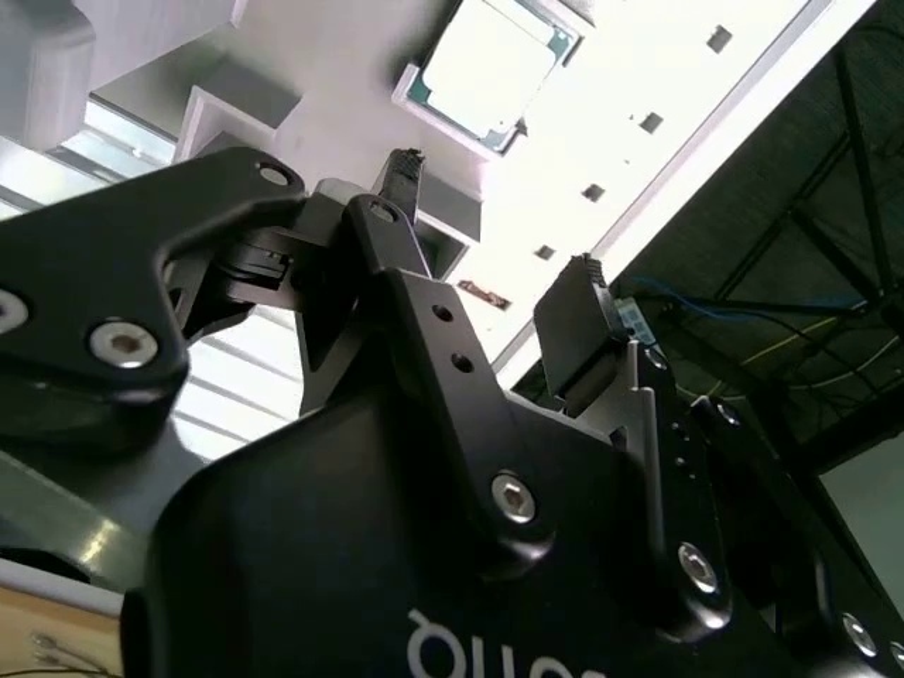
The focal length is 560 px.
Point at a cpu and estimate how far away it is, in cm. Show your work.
Position in the image: (488, 68)
Edge pixels: (442, 35), (535, 94)
Apparent size = sqrt((535 - 442)^2 + (94 - 35)^2) = 110 px
Actual size: about 4.3 cm
Distance = focal length * actual size / apparent size = 560 * 4.3 / 110 = 21.9 cm
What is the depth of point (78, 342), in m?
0.060
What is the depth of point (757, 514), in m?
0.104
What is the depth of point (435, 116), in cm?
23.5
